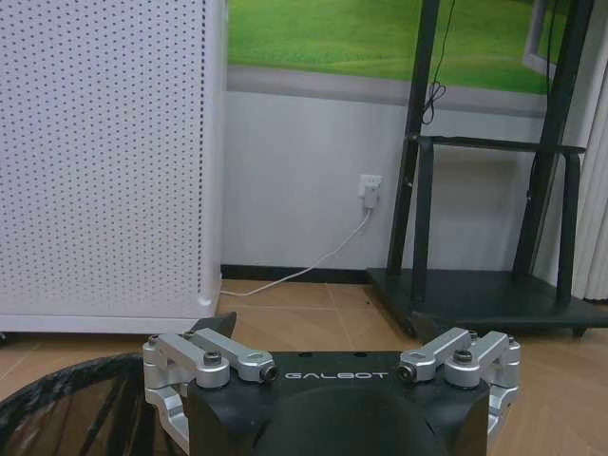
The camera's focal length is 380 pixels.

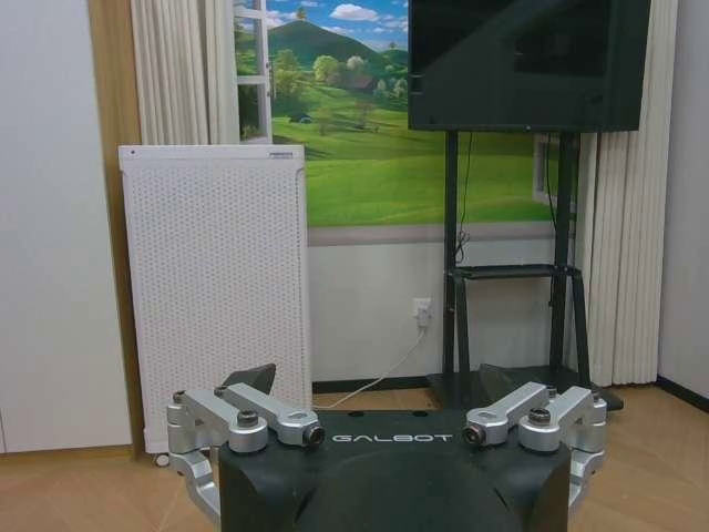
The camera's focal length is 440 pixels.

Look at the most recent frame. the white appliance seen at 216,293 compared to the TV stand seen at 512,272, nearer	the white appliance
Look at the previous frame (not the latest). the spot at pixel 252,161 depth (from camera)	134 centimeters
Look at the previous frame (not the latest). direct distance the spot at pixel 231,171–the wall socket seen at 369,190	51 centimeters
